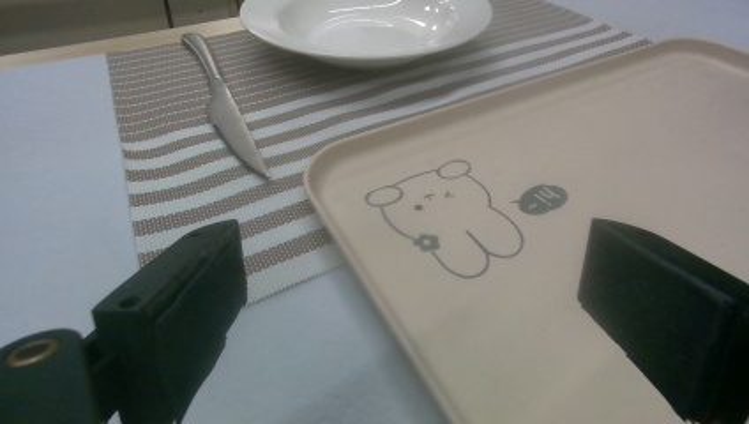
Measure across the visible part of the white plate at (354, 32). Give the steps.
Real size ≈ 16.8 cm
Opposite edges: (251, 33), (479, 33)
Apparent size = 479 − 251 = 228 px
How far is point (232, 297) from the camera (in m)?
0.085
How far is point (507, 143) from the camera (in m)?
0.242
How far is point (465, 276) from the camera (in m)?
0.175
